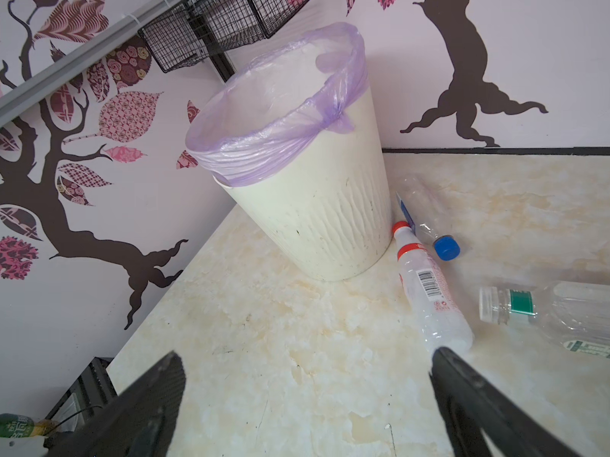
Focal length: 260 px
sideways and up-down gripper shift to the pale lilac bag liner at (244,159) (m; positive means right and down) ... -0.060, -0.018
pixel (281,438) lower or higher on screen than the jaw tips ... lower
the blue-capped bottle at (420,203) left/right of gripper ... right
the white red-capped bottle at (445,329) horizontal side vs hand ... right
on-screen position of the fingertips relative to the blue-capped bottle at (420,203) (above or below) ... below
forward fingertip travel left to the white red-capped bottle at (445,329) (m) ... 0.143
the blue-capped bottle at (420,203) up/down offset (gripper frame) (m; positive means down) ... 0.085
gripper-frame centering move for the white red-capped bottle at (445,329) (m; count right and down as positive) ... 0.162, 0.151
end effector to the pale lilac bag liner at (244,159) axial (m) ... 0.201
